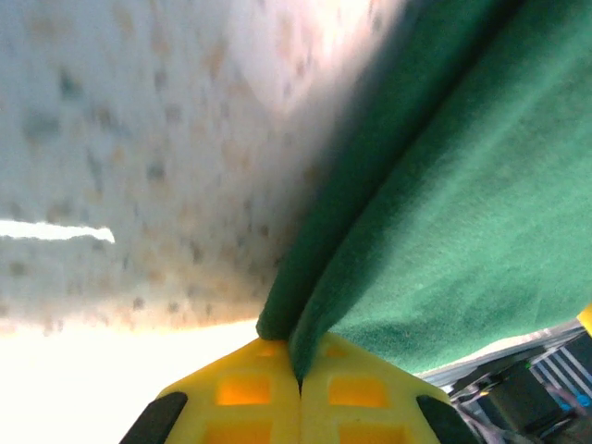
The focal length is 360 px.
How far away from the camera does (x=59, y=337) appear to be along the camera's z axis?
7.0 cm

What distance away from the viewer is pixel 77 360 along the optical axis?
0.078 m

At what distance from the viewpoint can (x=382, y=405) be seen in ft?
0.206

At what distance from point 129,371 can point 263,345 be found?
38mm

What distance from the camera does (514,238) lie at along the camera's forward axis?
11.0 cm

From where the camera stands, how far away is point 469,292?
0.408 ft

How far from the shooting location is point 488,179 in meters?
0.081

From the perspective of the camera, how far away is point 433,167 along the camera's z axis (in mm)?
63

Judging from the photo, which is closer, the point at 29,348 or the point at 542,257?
the point at 29,348

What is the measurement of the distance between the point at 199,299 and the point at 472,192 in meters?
0.066

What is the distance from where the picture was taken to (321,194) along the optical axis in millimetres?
71

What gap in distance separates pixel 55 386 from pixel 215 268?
0.159 feet

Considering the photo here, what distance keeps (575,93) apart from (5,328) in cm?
11.5

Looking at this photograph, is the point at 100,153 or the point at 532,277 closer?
the point at 100,153

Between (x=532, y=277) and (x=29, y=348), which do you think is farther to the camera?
(x=532, y=277)

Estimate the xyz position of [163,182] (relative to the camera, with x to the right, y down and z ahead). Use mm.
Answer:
(-20, -6, 54)

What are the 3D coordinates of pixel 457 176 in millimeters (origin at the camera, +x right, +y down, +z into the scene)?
(29, -8, 65)

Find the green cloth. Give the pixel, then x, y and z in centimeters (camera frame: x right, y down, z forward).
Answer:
[436, 231], at (3.3, 0.2, 8.6)
